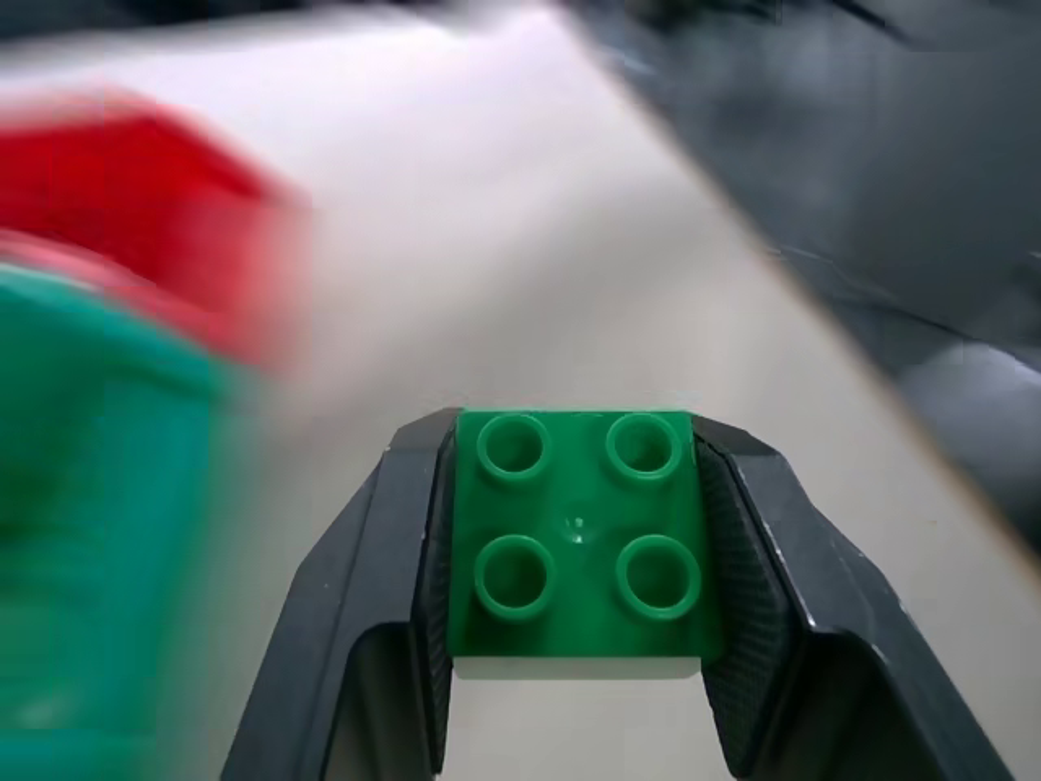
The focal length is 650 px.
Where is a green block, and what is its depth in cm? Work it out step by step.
Position in the image: (579, 536)
Edge pixels: (585, 657), (587, 413)
Size in pixels = √((587 - 585)² + (657 - 413)²) = 244 px
Physical size ≈ 3.1 cm
Distance from the camera = focal length × physical size / size in pixels = 650 × 3.1 / 244 = 8.3 cm
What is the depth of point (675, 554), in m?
0.07
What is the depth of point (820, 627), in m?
0.06
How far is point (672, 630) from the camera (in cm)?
7.3
